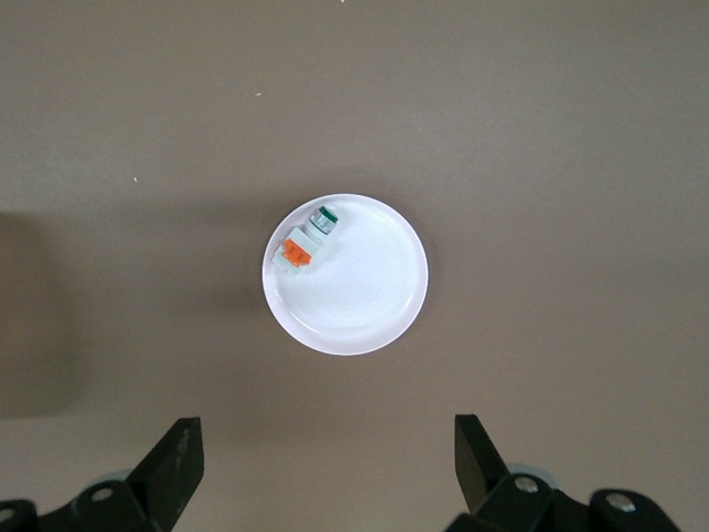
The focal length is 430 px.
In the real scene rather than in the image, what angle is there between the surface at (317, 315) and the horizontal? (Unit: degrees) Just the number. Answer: 3
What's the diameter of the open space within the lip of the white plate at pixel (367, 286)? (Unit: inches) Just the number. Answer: 6.8
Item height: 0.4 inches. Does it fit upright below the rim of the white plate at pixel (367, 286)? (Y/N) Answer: Y
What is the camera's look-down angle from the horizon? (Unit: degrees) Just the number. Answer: 78
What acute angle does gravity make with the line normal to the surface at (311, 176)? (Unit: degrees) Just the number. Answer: 0
